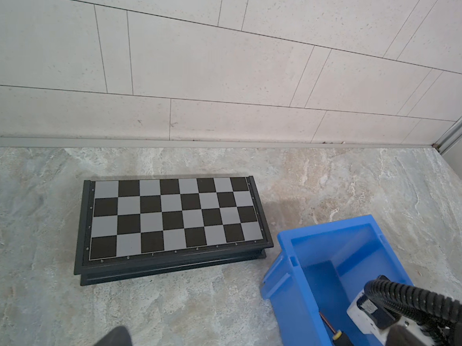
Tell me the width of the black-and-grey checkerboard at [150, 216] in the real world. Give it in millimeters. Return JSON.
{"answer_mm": 104}
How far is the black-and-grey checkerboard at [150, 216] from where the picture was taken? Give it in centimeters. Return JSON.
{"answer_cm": 35}
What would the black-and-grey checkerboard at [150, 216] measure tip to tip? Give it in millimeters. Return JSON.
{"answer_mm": 215}
